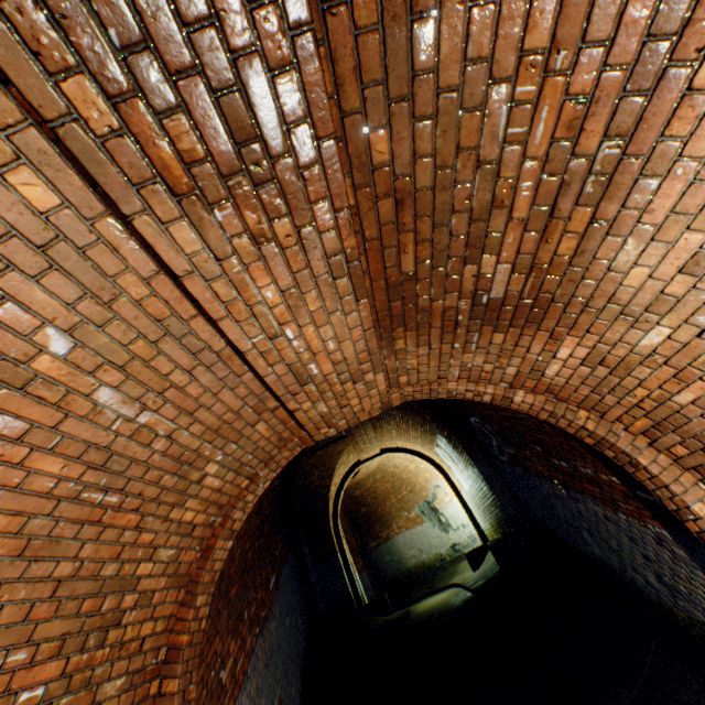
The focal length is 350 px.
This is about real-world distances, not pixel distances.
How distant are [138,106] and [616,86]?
1.59 m

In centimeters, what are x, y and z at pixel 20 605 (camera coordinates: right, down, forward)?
(-158, 121, 168)

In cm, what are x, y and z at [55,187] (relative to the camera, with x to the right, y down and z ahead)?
(-98, -54, 116)

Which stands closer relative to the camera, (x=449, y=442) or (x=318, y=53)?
(x=318, y=53)

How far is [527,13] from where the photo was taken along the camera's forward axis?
1132 millimetres

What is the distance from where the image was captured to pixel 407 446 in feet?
42.5

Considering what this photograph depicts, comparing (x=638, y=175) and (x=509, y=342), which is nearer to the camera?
(x=638, y=175)

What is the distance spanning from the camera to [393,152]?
4.96 feet

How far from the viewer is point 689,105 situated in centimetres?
124

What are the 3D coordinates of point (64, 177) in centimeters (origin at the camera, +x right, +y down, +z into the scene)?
(-95, -57, 116)

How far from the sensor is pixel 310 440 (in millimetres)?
3498

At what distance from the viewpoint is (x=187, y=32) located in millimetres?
947

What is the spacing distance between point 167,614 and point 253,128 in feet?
10.9

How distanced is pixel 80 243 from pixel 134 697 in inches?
116

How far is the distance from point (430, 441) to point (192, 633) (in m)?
9.24

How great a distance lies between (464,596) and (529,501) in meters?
3.57

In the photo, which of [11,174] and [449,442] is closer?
[11,174]

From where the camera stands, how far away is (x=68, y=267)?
4.36 feet

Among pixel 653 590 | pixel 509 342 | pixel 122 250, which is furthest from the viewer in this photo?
pixel 653 590

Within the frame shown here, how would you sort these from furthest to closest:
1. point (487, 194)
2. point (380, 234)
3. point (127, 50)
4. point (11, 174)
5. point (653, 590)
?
point (653, 590) > point (380, 234) > point (487, 194) > point (11, 174) > point (127, 50)

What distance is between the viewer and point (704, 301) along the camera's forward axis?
70.1 inches

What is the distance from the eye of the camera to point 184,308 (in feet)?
5.74

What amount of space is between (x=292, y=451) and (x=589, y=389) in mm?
2644
